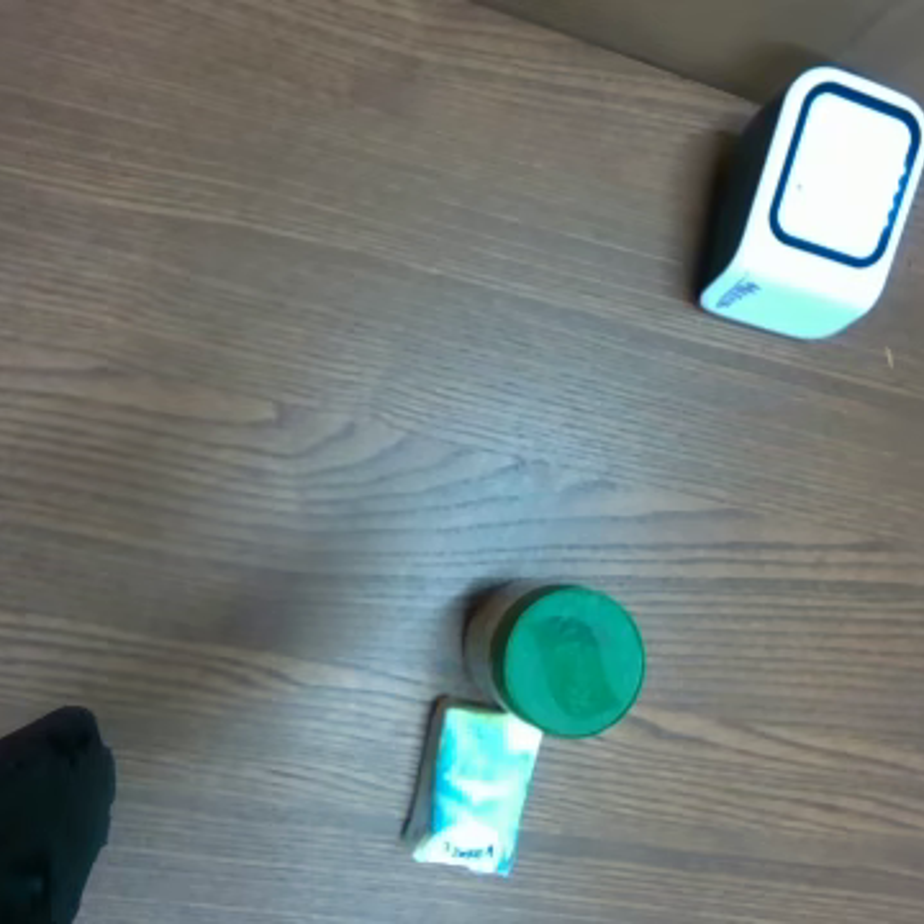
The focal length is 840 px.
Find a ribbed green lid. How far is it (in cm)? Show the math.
Position in the image: (565, 653)
Edge pixels: (491, 660), (642, 660)
Span in the image = 642 - 491 = 151 px
True span: about 6.9 cm
Depth = focal length * true span / span in the image = 840 * 6.9 / 151 = 38.4 cm
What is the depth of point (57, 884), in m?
0.084
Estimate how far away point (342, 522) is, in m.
0.431
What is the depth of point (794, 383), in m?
0.511
